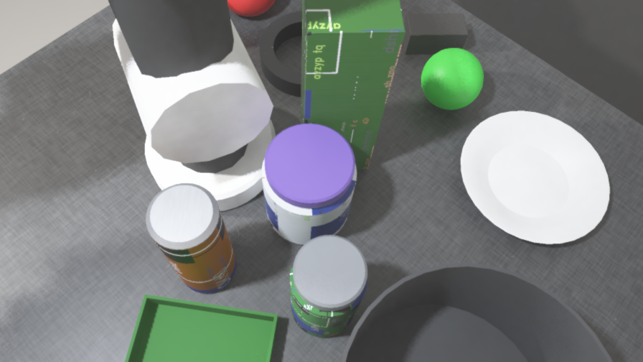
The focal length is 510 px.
(1) What's the range from the camera to the jar at (308, 182) in centimeters?
Solution: 43
(2) Judging by depth only, is the can at (192, 236) nearer to the viewer than point (87, 177)?
Solution: yep
(3) Taking depth into account, what's the distance between the can at (192, 236) and point (87, 177) in centimeters?
Solution: 23
(4) Give me the depth of the box at (433, 32). (in centimeters)
Solution: 59
(5) How far into the scene is the ball at (452, 78), counting from the camera in centimeters?
Solution: 53
(6) Based on this photo, what's the distance between the ball at (452, 78) and the box at (433, 32) in centimeters?
Solution: 9
